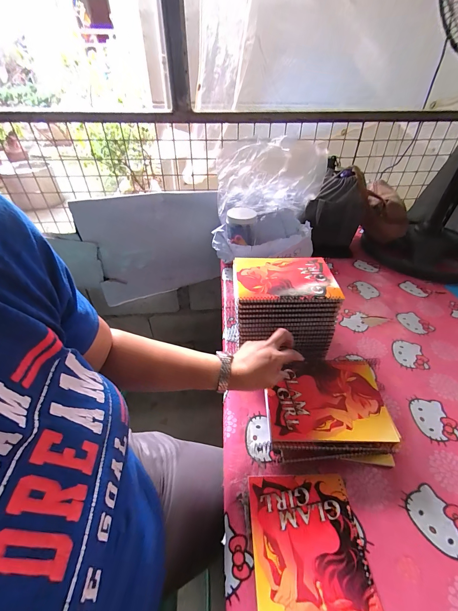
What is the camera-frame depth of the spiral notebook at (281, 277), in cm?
53.9
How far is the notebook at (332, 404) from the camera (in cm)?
46.1
